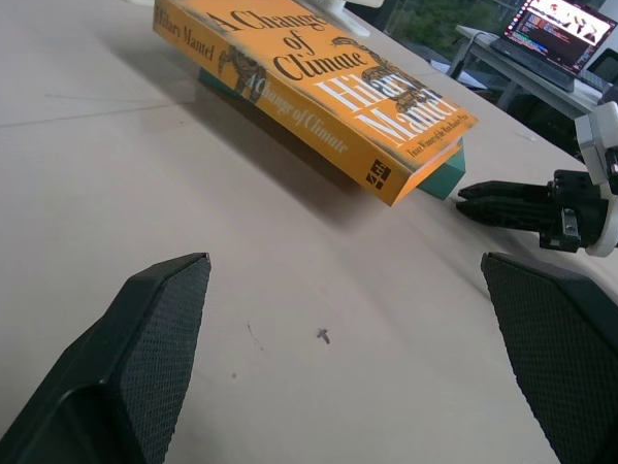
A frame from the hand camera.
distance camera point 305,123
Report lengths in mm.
265 millimetres or so.
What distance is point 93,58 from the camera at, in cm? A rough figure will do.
Point 93,58 sits about 31 centimetres away.
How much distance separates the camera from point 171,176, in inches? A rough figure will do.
About 10 inches from the camera.
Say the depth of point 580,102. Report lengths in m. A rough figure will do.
1.19 metres, roughly.
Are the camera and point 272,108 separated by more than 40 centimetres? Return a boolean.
false
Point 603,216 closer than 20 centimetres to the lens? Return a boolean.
false
